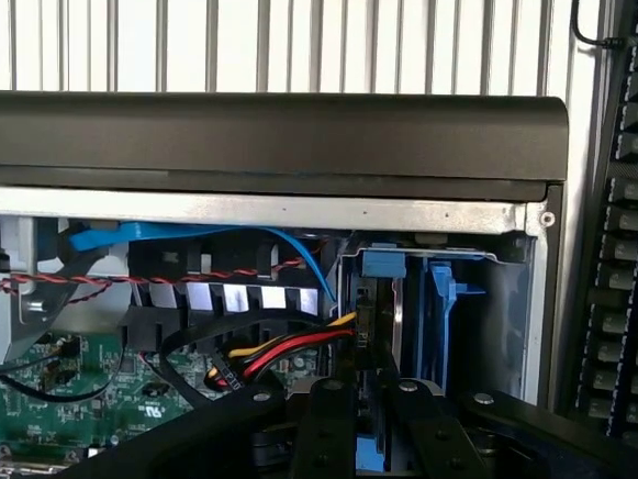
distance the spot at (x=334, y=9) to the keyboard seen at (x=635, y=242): 10.4 inches
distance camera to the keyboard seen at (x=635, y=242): 10.6 inches
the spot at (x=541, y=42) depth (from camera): 12.0 inches
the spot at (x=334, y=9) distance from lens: 12.6 inches
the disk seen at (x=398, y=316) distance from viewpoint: 6.8 inches
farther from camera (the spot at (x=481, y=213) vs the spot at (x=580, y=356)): The spot at (x=580, y=356)
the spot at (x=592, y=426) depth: 11.3 inches
